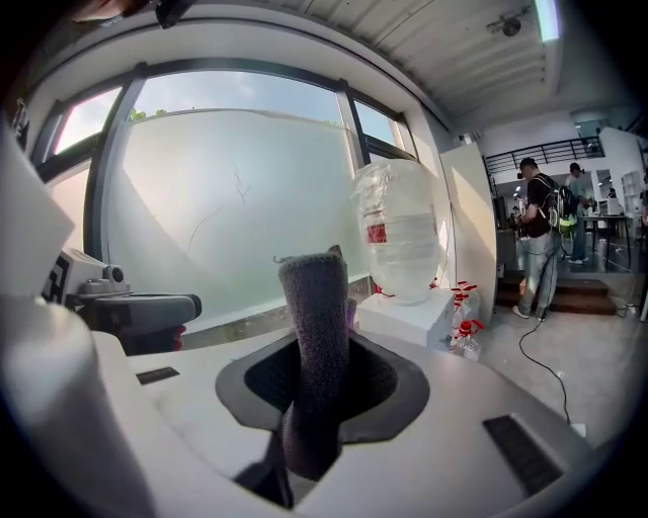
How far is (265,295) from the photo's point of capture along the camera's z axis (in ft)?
2.649

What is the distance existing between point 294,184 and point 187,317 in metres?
0.904

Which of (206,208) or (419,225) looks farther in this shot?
(206,208)

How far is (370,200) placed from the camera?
46.4 cm

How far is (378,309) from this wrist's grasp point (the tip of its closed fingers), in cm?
45.9

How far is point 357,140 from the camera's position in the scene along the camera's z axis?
1.003 m

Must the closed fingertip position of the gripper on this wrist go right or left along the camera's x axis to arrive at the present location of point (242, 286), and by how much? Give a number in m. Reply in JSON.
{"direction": "left", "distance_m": 0.433}

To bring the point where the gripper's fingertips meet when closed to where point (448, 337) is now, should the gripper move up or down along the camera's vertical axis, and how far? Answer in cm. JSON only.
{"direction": "down", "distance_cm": 27.7}

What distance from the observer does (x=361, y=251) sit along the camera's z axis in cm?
115.1

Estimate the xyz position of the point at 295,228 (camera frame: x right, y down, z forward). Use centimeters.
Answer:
(-18.1, -16.3, 89.0)

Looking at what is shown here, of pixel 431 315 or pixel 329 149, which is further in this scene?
pixel 329 149

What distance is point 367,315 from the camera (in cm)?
52.8

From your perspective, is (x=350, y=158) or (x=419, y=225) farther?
(x=350, y=158)

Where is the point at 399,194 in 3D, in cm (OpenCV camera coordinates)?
(21.2, -17.5, 40.0)

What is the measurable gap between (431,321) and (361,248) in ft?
2.685

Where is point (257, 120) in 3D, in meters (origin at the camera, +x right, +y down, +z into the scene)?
(-0.430, -0.853, 0.735)

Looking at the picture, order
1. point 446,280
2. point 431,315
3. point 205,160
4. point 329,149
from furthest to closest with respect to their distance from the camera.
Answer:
point 446,280 → point 329,149 → point 205,160 → point 431,315

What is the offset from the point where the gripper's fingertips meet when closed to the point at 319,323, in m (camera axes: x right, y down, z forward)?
(0.004, -0.017, -0.029)

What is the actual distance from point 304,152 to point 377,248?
845mm

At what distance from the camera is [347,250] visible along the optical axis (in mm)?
1088

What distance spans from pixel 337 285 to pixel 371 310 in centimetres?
48.7

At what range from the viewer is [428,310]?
0.420m

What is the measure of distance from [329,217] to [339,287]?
967 mm

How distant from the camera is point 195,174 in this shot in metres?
0.601

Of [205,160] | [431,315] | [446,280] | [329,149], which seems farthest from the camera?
[446,280]

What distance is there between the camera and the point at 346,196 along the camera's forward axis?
1.078m

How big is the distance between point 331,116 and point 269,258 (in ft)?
4.033
